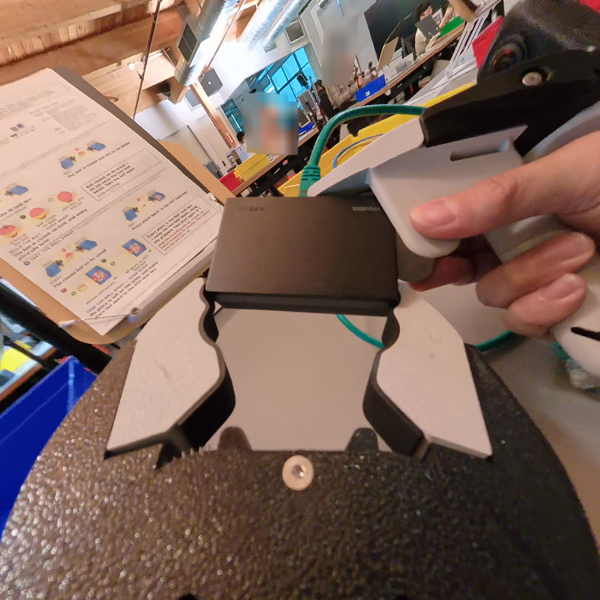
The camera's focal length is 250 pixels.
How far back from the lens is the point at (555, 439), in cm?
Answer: 12.8 centimetres
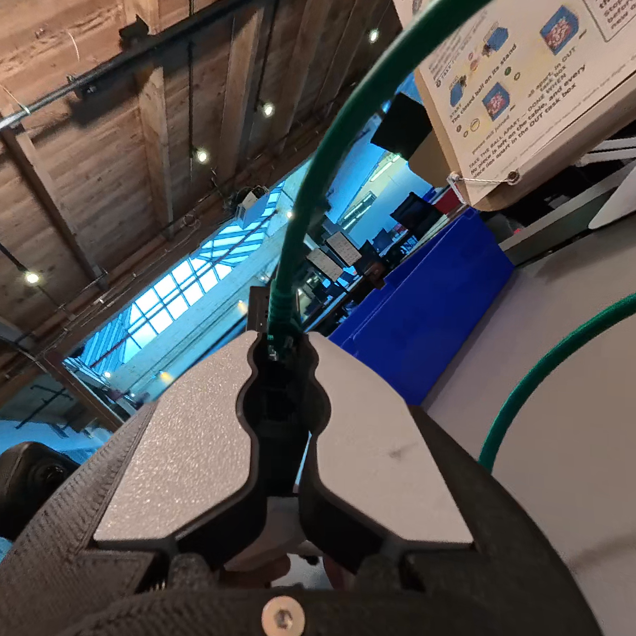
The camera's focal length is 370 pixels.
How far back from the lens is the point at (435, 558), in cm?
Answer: 5.9 centimetres
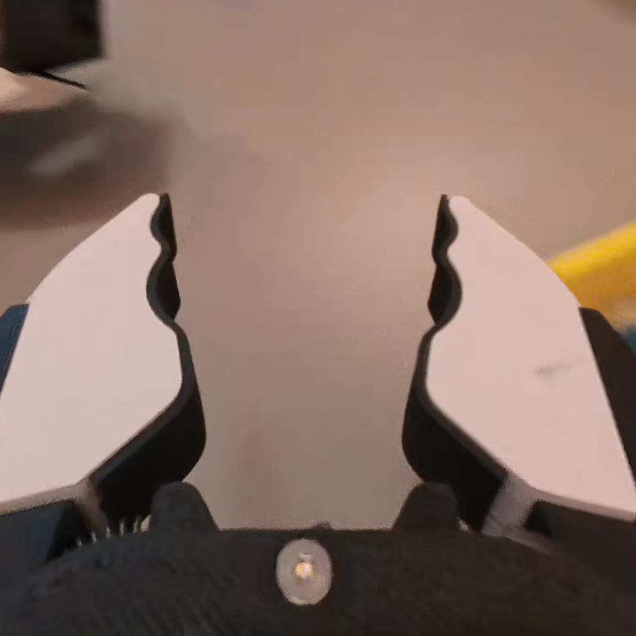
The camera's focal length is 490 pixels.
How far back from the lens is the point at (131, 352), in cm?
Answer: 8.1 centimetres
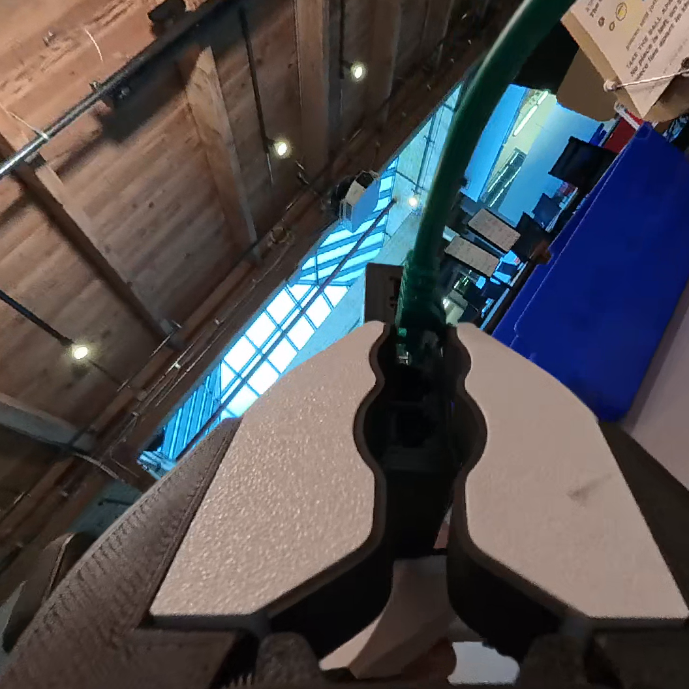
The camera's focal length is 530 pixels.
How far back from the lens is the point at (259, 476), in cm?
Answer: 8.5 centimetres
